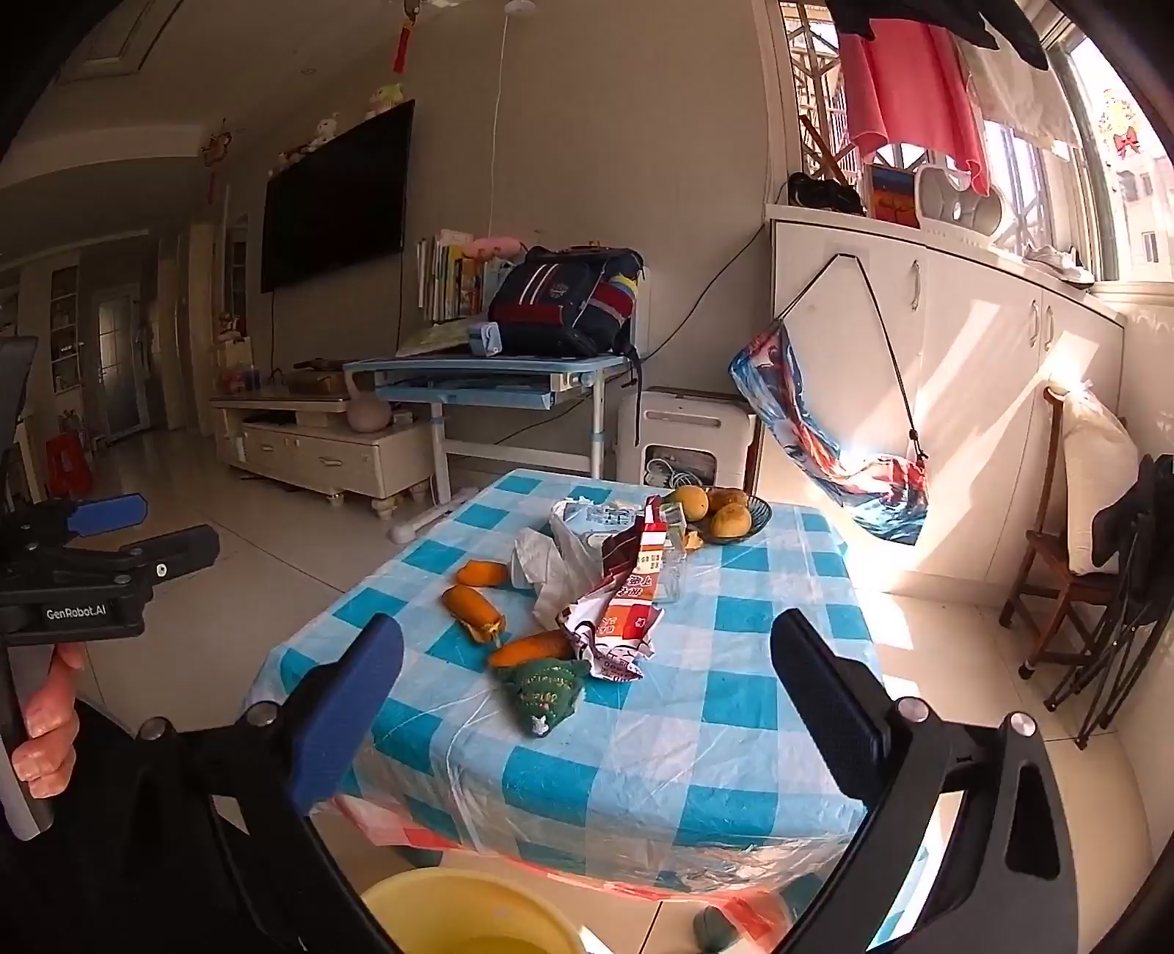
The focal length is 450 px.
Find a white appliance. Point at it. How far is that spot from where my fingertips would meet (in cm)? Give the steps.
Where the fingertips would meet: at (591, 616), depth: about 12.9 cm
White appliance: at (695, 439), depth: about 114.2 cm
Forward = object depth - fingertip depth = 114.2 - 12.9 = 101.3 cm
Right of the fingertips: about 27.8 cm
Down from the fingertips: about -17.4 cm
Straight-line distance = sqrt(forward^2 + right^2 + down^2) = sqrt(101.3^2 + 27.8^2 + (-17.4)^2) = 106.5 cm
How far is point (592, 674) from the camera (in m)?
0.309
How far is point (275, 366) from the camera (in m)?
2.124
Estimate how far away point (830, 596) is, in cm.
40.5
